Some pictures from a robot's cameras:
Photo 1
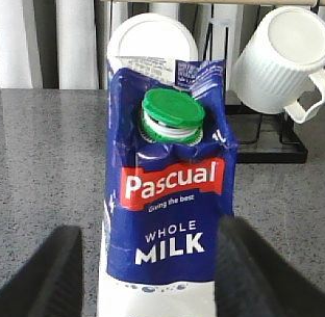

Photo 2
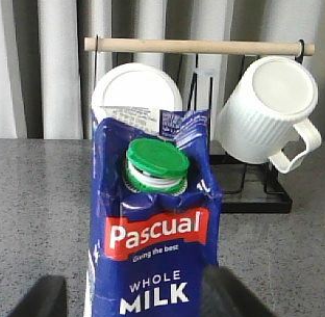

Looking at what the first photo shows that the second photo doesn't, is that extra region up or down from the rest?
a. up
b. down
b. down
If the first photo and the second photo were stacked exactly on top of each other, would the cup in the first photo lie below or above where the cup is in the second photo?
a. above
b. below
a. above
